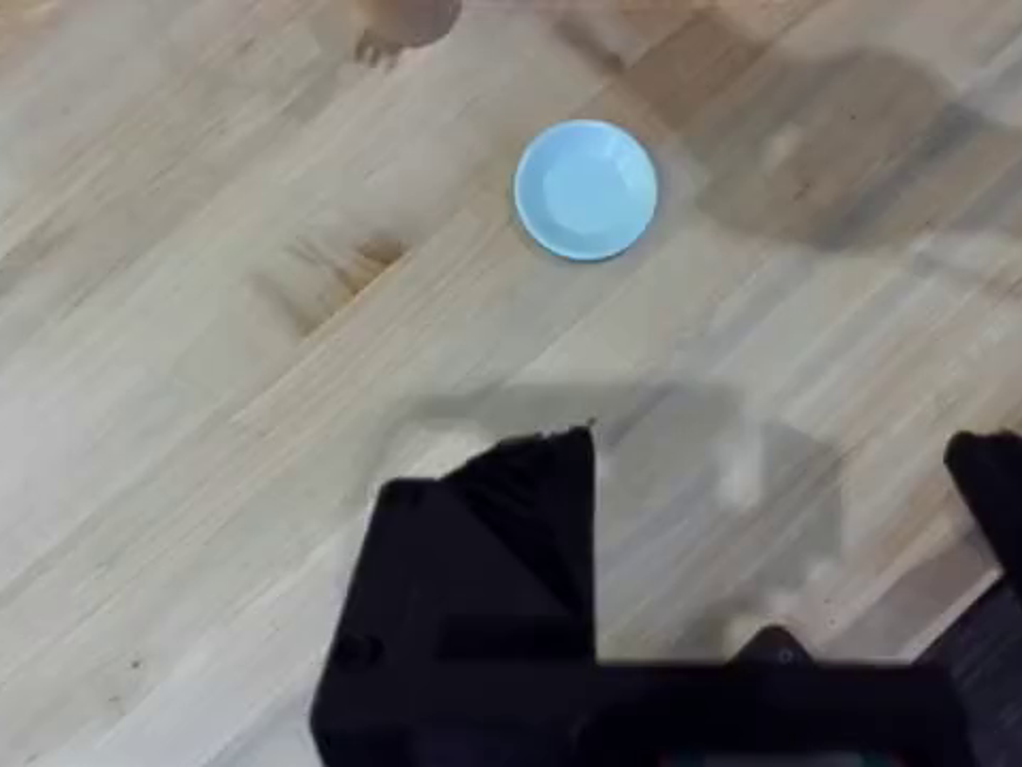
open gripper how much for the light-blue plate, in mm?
80
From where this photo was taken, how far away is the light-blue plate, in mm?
435
